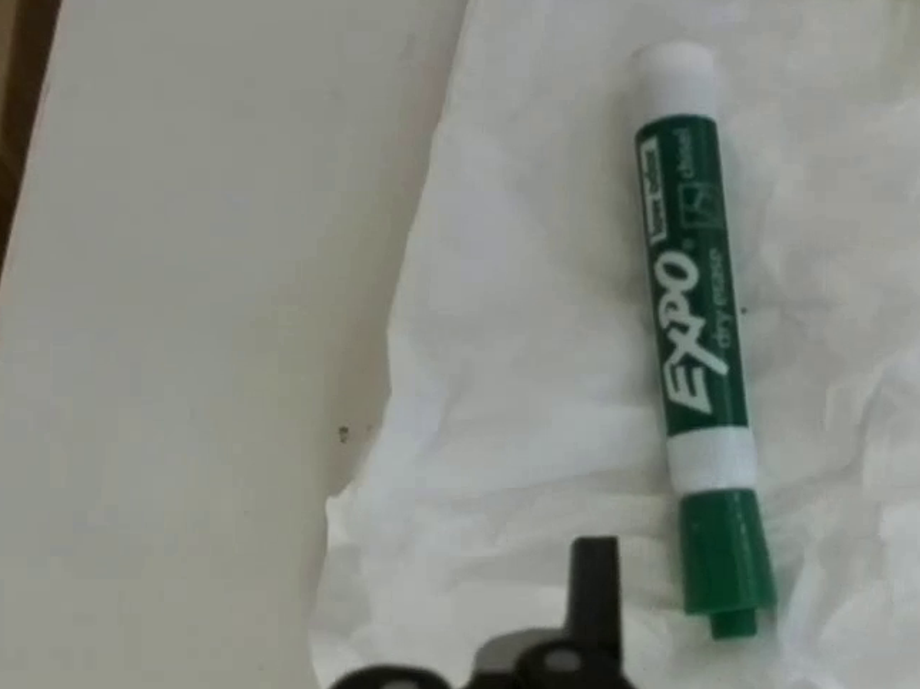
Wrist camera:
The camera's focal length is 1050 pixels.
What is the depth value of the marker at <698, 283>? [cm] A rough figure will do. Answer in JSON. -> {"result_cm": 20}
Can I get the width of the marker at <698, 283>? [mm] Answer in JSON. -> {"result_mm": 16}
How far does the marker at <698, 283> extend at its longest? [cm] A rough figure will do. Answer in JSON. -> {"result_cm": 12}
